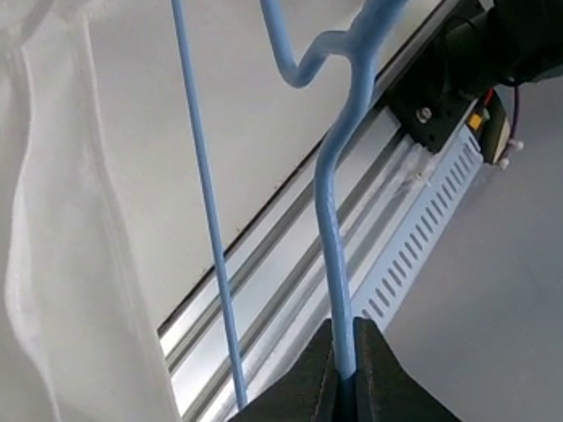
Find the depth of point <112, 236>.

14.3 inches

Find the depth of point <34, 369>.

12.8 inches

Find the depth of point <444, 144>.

21.6 inches

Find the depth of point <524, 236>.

24.0 inches

